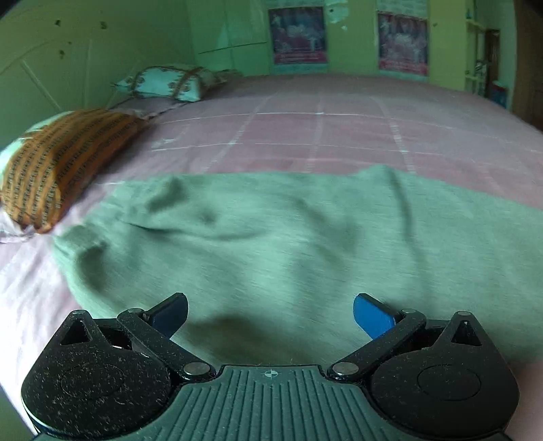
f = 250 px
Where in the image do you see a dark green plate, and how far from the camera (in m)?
I can't spot any dark green plate.

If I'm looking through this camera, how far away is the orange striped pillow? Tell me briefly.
Maybe 0.324 meters.

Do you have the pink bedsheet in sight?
yes

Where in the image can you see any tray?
I don't see any tray in this image.

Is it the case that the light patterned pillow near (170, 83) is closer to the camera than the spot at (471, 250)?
no

